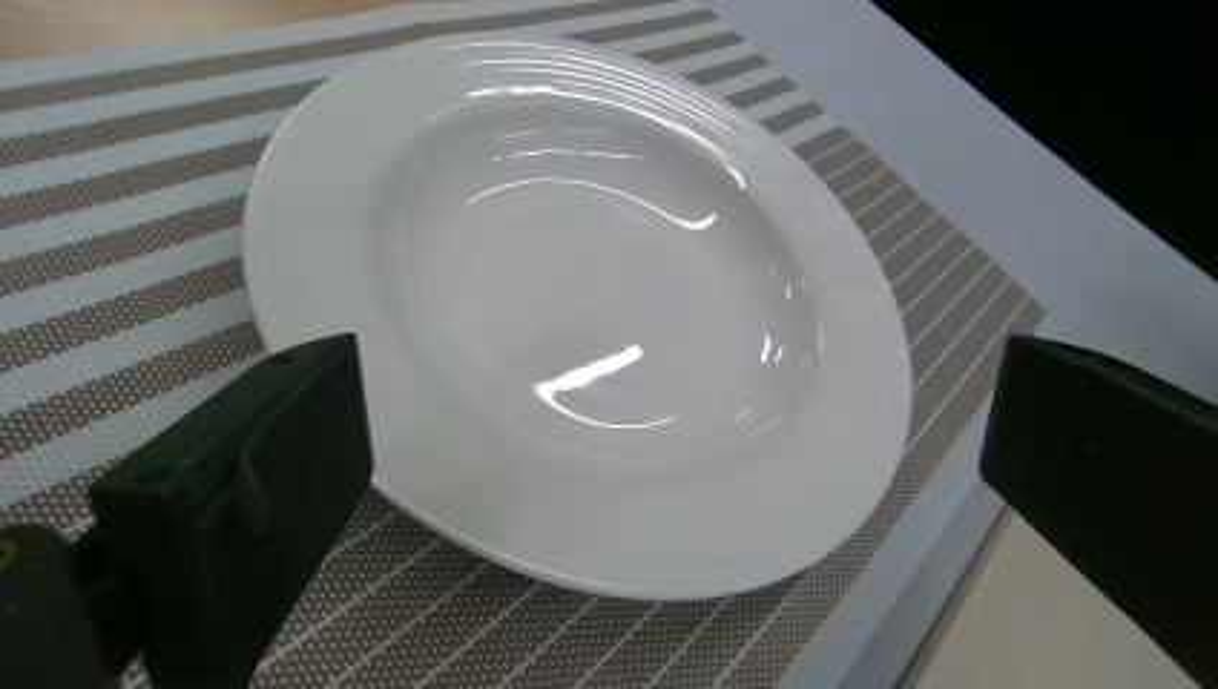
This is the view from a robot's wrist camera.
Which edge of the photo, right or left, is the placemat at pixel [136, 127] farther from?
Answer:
right
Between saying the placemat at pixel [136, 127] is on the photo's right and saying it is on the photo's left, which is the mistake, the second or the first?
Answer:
the first
